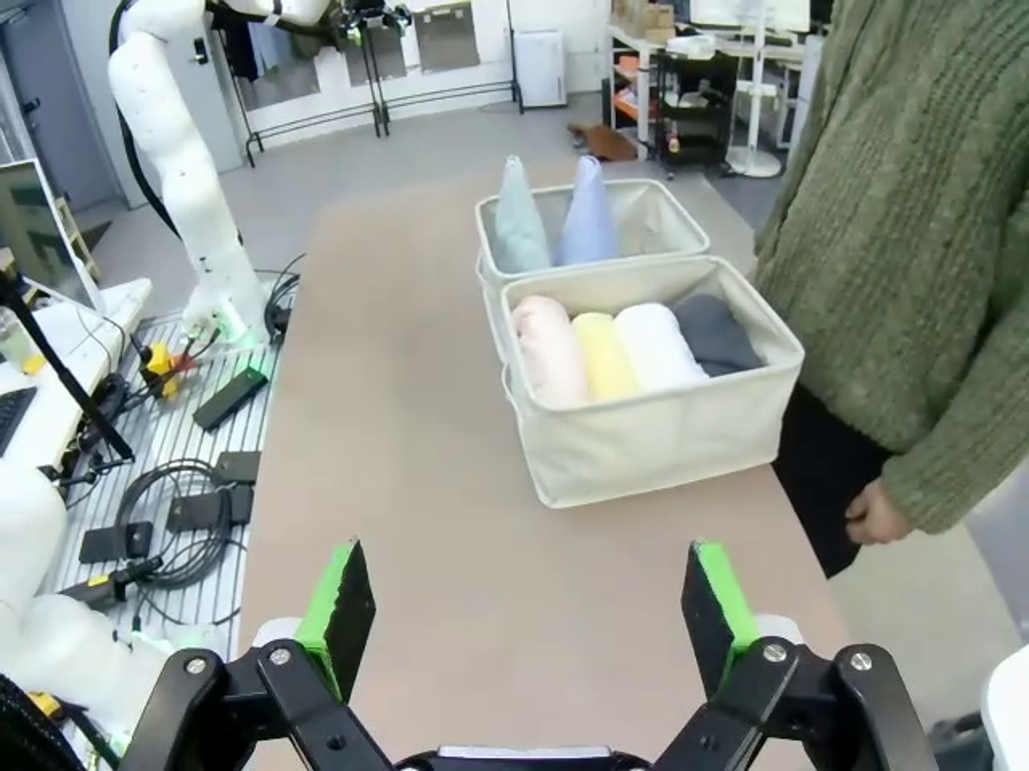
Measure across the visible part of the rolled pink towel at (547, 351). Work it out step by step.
Actual span: about 6.5 cm
Edges: (521, 359), (577, 344)
Span in pixels = sqrt((577 - 521)^2 + (359 - 344)^2) = 58 px
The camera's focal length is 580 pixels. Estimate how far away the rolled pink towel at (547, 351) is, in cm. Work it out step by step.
Depth = focal length * actual span / span in pixels = 580 * 6.5 / 58 = 65.0 cm
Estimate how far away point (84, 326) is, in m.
1.089
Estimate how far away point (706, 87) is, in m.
2.858
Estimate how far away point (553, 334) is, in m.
0.630
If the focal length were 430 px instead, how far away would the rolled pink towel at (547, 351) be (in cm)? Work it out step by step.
Depth = focal length * actual span / span in pixels = 430 * 6.5 / 58 = 48.2 cm
